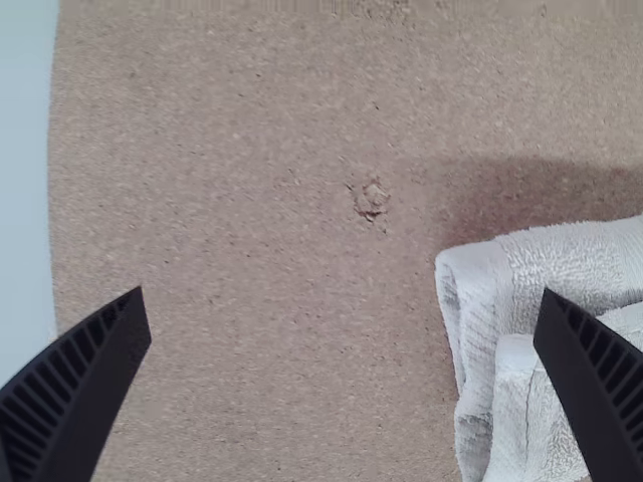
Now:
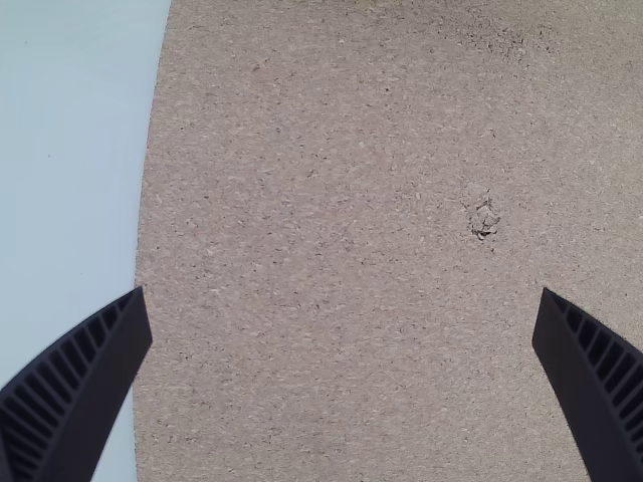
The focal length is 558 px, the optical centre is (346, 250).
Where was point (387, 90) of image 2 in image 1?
[258, 76]
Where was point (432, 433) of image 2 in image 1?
[342, 419]
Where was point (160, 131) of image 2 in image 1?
[56, 150]
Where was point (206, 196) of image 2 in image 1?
[100, 204]
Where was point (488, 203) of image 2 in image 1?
[376, 181]
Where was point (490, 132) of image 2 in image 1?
[372, 104]
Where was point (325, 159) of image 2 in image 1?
[202, 155]
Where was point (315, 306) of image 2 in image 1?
[209, 302]
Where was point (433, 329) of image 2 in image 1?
[328, 318]
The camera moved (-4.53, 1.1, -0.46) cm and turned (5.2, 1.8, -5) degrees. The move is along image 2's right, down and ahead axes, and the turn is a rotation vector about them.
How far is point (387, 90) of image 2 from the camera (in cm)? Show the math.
In image 1: (258, 76)
Lens distortion: too large to triangulate
Estimated depth ≈ 18.8 cm
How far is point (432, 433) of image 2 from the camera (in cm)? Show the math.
In image 1: (342, 419)
Lens distortion: too large to triangulate
Estimated depth ≈ 19.2 cm
